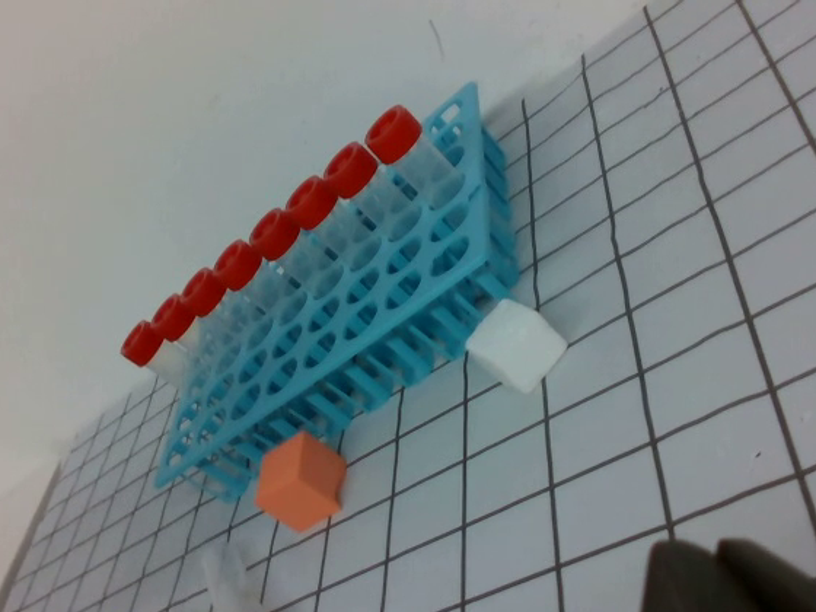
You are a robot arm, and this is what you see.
Q: Would pulling the orange cube at column 302, row 477 toward the white cube at column 512, row 343 mean dragging it to the left in the image?
A: no
Q: Which direction, left or right, would the white cube at column 512, row 343 need to go to end up on the other side of the orange cube at column 302, row 477 as seen by the camera?
A: left
Q: If pixel rows were numbered from the bottom of the photo upward, which of the white cube at column 512, row 343 or the orange cube at column 302, row 477 would sit on a lower-numbered row?
A: the orange cube
